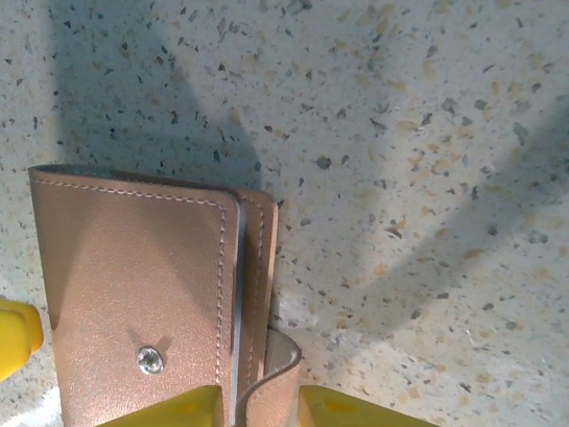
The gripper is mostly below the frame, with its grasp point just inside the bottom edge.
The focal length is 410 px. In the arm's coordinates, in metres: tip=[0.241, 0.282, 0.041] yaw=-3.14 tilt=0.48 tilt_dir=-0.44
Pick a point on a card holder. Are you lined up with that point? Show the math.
Card holder: at (143, 282)
Where the gripper would land: (294, 361)
Offset right in the picture ≈ -0.040 m
Offset up in the picture ≈ 0.021 m
Picture right, in the arm's axes = (cos(yaw), sin(yaw)) = (cos(-3.14), sin(-3.14)) = (-1.000, -0.002)
Picture up, in the arm's axes = (-sin(yaw), cos(yaw)) = (0.002, -1.000)
Move = offset right · picture right + offset up · picture up = -0.040 · (-1.000, -0.002) + 0.021 · (0.002, -1.000) = (0.040, -0.021) m
Target = tip + move = (0.241, 0.282) + (0.040, -0.021) = (0.281, 0.261) m
Distance to move = √(0.040² + (-0.021)²) = 0.045 m
Lined up (within 0.02 m)? 0.045 ≥ 0.02, so no
